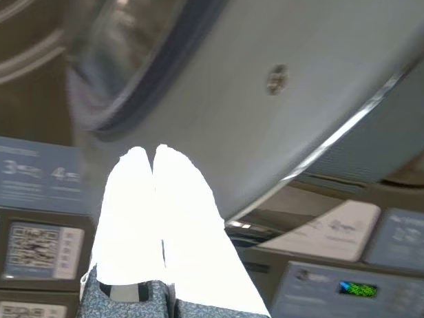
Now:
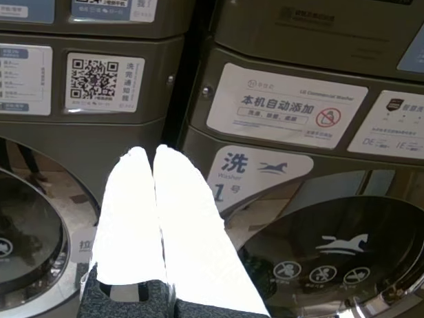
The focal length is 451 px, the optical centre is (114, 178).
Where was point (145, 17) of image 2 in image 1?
[66, 275]
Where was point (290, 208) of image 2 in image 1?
out of view
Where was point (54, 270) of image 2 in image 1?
out of view
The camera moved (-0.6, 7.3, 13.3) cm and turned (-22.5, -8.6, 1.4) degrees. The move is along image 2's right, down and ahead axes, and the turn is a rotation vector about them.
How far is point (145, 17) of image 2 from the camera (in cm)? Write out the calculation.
In image 1: (66, 275)
Lens distortion: small
Without the rotation = (66, 275) rotated by (22.5, 8.6, -1.4) degrees = (135, 95)
Shift in y = 95 - 17 = 78 px
Pixels from centre = 95 - 178 = -83 px
Depth = (focal length * move down - pixels from centre * move ahead) / shift = (451 * 7.3 - (-83) * 13.3) / 78 = (3292.3 - (-1103.9)) / 78 = 4396.2 / 78 = 56.4 cm
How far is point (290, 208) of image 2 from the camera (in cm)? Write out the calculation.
In image 1: out of view, so can't triangulate
Depth by eye ~ 76.5 cm
